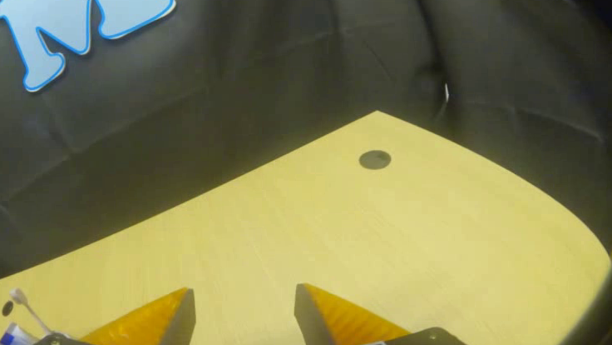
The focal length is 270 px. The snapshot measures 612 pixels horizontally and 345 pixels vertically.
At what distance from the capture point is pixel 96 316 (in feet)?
0.892

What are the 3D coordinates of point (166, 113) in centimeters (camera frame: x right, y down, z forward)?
(-26.5, -13.3, 45.6)

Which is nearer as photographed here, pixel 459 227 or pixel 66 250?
pixel 459 227

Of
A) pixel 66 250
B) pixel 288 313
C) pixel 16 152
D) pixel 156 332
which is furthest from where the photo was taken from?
pixel 66 250

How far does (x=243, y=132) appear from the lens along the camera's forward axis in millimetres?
556

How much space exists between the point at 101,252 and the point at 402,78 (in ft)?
2.709

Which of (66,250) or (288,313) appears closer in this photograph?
(288,313)

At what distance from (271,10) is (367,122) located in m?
0.348

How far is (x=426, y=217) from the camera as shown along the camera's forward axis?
307 millimetres

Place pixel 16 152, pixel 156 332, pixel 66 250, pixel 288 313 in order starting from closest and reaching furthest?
1. pixel 156 332
2. pixel 288 313
3. pixel 16 152
4. pixel 66 250

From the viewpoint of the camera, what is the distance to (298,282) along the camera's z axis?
28.4cm

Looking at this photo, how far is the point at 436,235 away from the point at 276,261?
0.200 metres

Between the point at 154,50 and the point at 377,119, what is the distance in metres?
0.499

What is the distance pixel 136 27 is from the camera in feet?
1.141

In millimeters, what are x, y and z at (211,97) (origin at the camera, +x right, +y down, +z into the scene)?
(-181, -170, 488)

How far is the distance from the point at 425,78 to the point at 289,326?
2.203ft

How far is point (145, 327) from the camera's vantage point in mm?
82

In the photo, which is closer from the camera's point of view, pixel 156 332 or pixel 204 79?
pixel 156 332

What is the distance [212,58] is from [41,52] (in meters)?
0.363

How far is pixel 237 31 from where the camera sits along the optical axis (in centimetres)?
45.3

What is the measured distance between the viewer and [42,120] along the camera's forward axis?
0.327 meters

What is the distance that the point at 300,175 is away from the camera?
47.7 centimetres

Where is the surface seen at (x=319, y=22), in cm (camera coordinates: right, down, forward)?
(5.5, -38.5, 53.1)
